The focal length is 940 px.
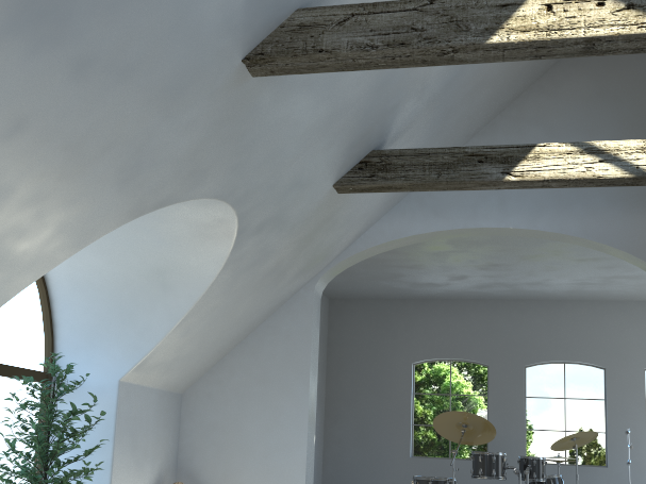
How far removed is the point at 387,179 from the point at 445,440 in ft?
21.9

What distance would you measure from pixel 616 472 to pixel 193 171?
27.6 ft

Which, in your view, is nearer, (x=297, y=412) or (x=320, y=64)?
(x=320, y=64)

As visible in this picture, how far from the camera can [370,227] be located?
7279mm

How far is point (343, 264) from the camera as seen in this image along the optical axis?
737 cm

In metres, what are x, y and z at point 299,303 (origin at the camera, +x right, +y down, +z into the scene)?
(-0.18, 0.48, 7.27)

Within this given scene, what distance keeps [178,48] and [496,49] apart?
1329mm

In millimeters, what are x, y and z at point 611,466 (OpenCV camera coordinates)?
(3415, 2667, 11366)

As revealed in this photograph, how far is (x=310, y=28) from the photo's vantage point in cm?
418

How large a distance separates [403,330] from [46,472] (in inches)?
295

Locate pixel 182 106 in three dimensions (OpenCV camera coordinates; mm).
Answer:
(-624, -600, 4173)

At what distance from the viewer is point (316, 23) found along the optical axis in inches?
164

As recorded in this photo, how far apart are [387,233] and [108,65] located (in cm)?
393

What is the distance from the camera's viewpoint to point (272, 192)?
18.2 ft

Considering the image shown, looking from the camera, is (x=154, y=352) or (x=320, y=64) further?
(x=154, y=352)

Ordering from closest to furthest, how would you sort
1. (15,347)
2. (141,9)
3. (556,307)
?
(141,9) → (15,347) → (556,307)

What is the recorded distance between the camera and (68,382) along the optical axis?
6.27 meters

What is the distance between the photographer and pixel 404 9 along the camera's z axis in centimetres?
409

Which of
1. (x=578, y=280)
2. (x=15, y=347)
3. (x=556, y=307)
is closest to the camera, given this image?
(x=15, y=347)

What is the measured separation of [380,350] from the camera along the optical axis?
40.3 ft

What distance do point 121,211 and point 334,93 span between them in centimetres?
135

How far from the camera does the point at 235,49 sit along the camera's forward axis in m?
4.12

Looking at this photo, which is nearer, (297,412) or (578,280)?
(297,412)
